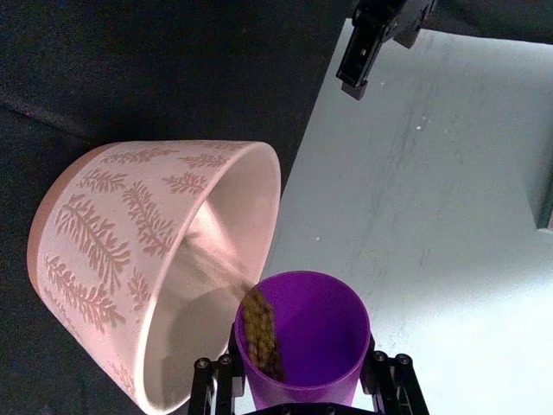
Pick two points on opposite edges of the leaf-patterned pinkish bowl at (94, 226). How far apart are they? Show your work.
True span: about 10.0 cm
Edges: (91, 356), (201, 141)
Span in the image = sqrt((201 - 91)^2 + (356 - 141)^2) = 242 px
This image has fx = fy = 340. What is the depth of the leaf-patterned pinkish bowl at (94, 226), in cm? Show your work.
Depth = focal length * true span / span in the image = 340 * 10.0 / 242 = 14.0 cm
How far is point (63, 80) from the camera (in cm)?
14.0
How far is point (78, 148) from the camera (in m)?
0.16
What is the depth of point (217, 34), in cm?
23.2
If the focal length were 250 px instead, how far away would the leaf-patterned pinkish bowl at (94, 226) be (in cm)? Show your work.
Depth = focal length * true span / span in the image = 250 * 10.0 / 242 = 10.3 cm
